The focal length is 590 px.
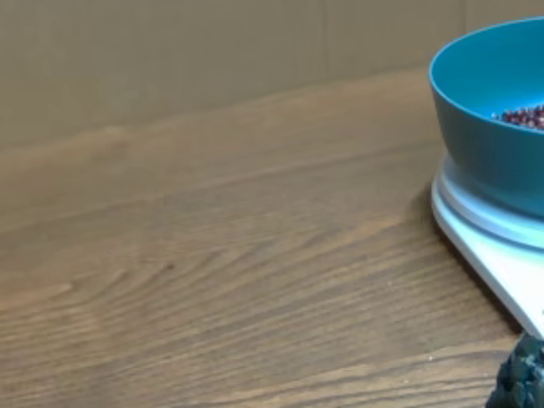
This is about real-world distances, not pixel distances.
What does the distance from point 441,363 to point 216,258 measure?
0.521ft

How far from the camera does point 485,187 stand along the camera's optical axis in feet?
1.08

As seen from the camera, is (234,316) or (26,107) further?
(26,107)

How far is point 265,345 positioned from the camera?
0.33 m

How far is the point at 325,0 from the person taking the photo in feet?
1.91

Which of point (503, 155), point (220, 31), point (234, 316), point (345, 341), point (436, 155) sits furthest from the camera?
point (220, 31)

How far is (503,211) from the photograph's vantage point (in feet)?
1.09

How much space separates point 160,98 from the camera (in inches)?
23.72

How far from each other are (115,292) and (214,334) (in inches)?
3.22

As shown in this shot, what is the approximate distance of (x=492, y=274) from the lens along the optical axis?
324mm

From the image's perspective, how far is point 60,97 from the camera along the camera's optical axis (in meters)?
0.58

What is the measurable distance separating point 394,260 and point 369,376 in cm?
9.3

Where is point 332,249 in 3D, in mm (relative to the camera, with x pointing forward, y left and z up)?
(391, -39, -29)

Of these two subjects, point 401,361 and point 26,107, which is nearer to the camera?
point 401,361

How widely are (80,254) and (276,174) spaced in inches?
6.48

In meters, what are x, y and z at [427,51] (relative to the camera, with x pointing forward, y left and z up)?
(0.630, -0.163, 0.162)

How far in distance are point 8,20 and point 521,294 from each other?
49.0cm

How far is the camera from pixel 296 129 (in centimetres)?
54.3

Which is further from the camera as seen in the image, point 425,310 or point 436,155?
point 436,155

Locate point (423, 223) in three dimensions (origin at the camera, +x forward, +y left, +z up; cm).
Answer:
(40.2, -10.0, -1.3)

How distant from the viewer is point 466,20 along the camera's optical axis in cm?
62.0

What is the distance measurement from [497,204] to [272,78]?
332mm

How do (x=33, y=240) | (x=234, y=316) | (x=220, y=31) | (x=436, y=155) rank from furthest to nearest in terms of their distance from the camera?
(x=220, y=31) → (x=436, y=155) → (x=33, y=240) → (x=234, y=316)
